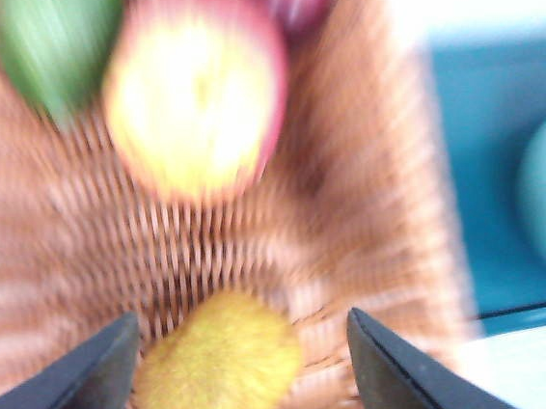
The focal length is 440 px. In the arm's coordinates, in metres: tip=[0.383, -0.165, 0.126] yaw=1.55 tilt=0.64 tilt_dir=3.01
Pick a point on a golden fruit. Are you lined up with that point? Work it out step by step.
Golden fruit: at (219, 372)
Spot straight below the gripper: (238, 328)
Offset right in the image: about -0.008 m
Offset up in the image: about -0.016 m
Image right, in the arm's axes = (cos(yaw), sin(yaw)) = (cos(1.55), sin(1.55)) = (0.021, 1.000)
Image up, in the arm's axes = (-sin(yaw), cos(yaw)) = (-1.000, 0.021)
Move = offset right * image right + offset up * image up = -0.008 * (0.021, 1.000) + (-0.016) * (-1.000, 0.021) = (0.016, -0.008) m
Target = tip + move = (0.383, -0.165) + (0.016, -0.008) = (0.399, -0.173) m
Length of the move = sqrt(0.016^2 + (-0.008)^2) = 0.018 m
Lined up (within 0.02 m)? 0.018 < 0.02, so yes
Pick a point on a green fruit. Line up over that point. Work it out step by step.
Green fruit: at (55, 39)
Spot straight below the gripper: (238, 328)
Offset right in the image: about -0.074 m
Offset up in the image: about 0.113 m
Image right, in the arm's axes = (cos(yaw), sin(yaw)) = (cos(1.55), sin(1.55)) = (0.021, 1.000)
Image up, in the arm's axes = (-sin(yaw), cos(yaw)) = (-1.000, 0.021)
Move = offset right * image right + offset up * image up = -0.074 * (0.021, 1.000) + 0.113 * (-1.000, 0.021) = (-0.115, -0.072) m
Target = tip + move = (0.383, -0.165) + (-0.115, -0.072) = (0.268, -0.237) m
Length of the move = sqrt((-0.115)^2 + (-0.072)^2) = 0.136 m
Lined up to begin with (within 0.02 m)? 0.136 >= 0.02, so no
